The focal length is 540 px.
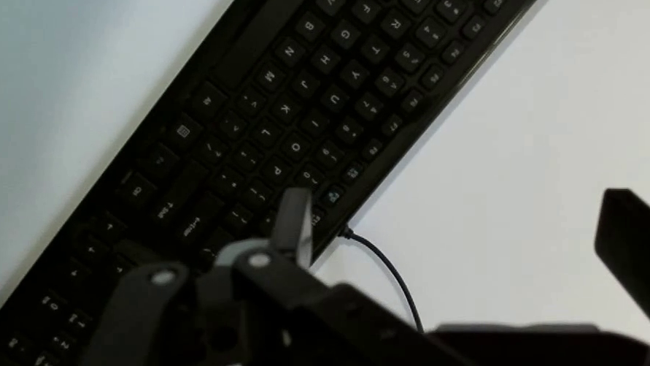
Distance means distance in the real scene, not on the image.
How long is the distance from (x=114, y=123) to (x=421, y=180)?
0.647ft

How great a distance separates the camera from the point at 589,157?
33.9 cm

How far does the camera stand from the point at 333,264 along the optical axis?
35.6cm

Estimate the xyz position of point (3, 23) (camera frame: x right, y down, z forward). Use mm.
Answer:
(-191, -95, 323)

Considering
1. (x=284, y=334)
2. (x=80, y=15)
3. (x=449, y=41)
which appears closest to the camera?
(x=284, y=334)

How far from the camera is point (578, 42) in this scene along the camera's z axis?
0.320 meters

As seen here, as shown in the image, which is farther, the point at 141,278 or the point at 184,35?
the point at 184,35

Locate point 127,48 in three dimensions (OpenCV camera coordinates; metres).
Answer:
(-0.120, -0.082, 0.329)

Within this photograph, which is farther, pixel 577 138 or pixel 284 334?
pixel 577 138

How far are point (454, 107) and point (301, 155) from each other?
0.100m

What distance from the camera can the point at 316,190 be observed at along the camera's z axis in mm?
326

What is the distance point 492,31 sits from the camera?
0.984 ft

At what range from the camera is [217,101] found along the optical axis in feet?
1.038

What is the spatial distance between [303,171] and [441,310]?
0.138m

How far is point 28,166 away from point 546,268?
0.344 meters

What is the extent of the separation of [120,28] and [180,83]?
0.051m

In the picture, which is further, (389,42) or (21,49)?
(21,49)

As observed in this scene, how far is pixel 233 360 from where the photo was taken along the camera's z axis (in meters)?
0.120

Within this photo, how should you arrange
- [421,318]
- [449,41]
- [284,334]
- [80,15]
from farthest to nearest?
[421,318] > [80,15] > [449,41] > [284,334]

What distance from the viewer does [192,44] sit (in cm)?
32.9

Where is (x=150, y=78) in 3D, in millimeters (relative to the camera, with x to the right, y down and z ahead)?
(-107, -65, 334)

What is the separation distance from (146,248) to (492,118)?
0.762 ft

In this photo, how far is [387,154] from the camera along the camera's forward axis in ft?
1.037
